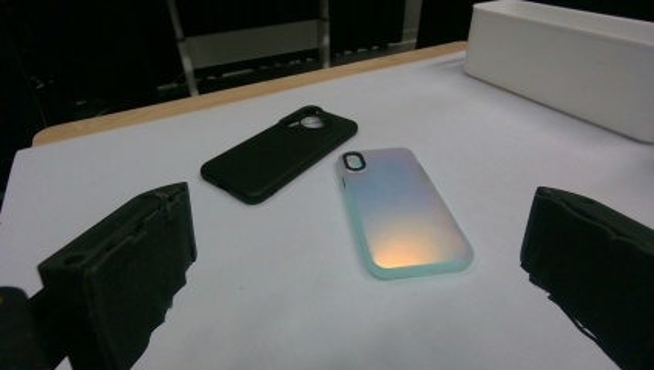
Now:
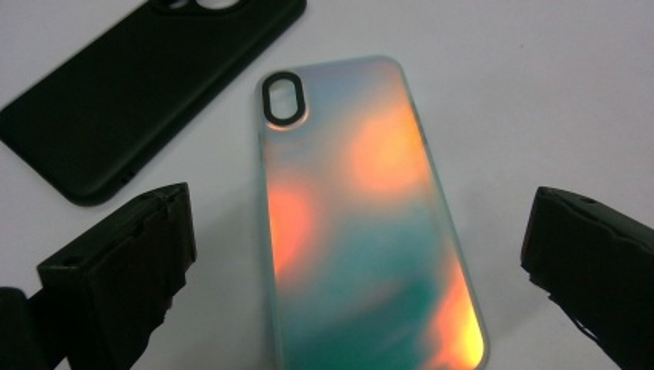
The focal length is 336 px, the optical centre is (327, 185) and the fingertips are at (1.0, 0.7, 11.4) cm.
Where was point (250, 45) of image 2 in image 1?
[333, 141]
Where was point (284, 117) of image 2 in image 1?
[355, 167]
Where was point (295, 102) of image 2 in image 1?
[360, 163]
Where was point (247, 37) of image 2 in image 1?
[331, 138]
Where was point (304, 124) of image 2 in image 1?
[366, 171]
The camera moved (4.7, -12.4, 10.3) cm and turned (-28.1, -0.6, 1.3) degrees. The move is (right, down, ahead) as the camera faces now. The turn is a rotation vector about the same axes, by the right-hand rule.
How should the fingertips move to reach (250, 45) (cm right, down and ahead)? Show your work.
Same point in image 1: (333, 141)
Lens distortion: small
Corrected for the turn = (333, 141) rotated by (28.1, 0.6, -1.3) degrees = (335, -55)
Parallax in y = -55 − 45 = -100 px
Pixels from centre = -55 − 185 = -240 px
Depth = (focal length × move down − pixels from centre × move ahead) / parallax = (336 × (-12.4) − (-240) × 10.3) / (-100) = (-4166.4 − (-2472)) / (-100) = -1694.4 / (-100) = 16.9 cm
Right of the camera = (x − centre x) × depth / focal length = (250 − 327) × 16.9 / 336 = -3.9 cm
Down from the camera = (y − centre y) × depth / focal length = (45 − 185) × 16.9 / 336 = -7.0 cm
From the fingertips = (right, down, depth) − fingertips = (-3.9, -7.0, 16.9) − (1.0, 0.7, 11.4) = (-4.9, -7.7, 5.5) cm
Would the fingertips close on that exact spot? no
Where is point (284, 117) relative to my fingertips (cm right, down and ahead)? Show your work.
Same point in image 1: (355, 167)
Lens distortion: small
Corrected for the turn = (355, 167) rotated by (28.1, 0.6, -1.3) degrees = (361, -19)
Parallax in y = -19 − 117 = -136 px
Pixels from centre = -19 − 185 = -204 px
Depth = (focal length × move down − pixels from centre × move ahead) / parallax = (336 × (-12.4) − (-204) × 10.3) / (-136) = (-4166.4 − (-2101.2)) / (-136) = -2065.2 / (-136) = 15.2 cm
Right of the camera = (x − centre x) × depth / focal length = (284 − 327) × 15.2 / 336 = -1.9 cm
Down from the camera = (y − centre y) × depth / focal length = (117 − 185) × 15.2 / 336 = -3.1 cm
From the fingertips = (right, down, depth) − fingertips = (-1.9, -3.1, 15.2) − (1.0, 0.7, 11.4) = (-2.9, -3.8, 3.8) cm
Would the fingertips close on that exact spot? no
